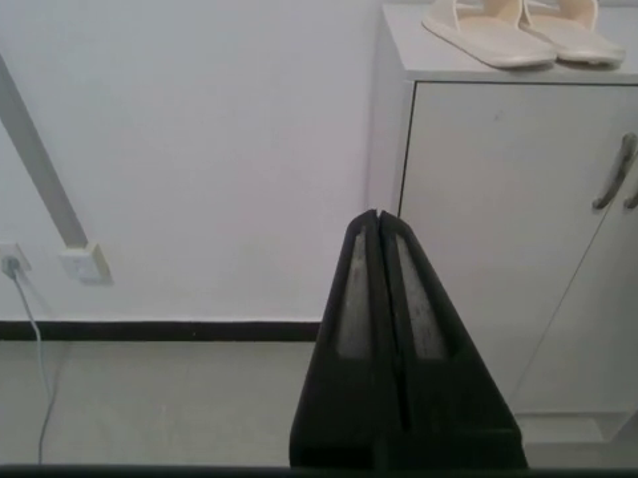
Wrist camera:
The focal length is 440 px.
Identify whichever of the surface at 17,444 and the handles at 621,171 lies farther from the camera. the surface at 17,444
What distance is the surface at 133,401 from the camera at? approx. 0.818 m
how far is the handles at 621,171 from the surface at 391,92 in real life approx. 0.223 m
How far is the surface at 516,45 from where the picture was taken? approx. 0.340 m
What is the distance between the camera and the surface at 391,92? approx. 0.396 m
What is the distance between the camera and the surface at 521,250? approx. 0.449 m
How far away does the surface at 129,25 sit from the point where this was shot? approx. 0.540 m
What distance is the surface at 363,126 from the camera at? approx. 0.613 m
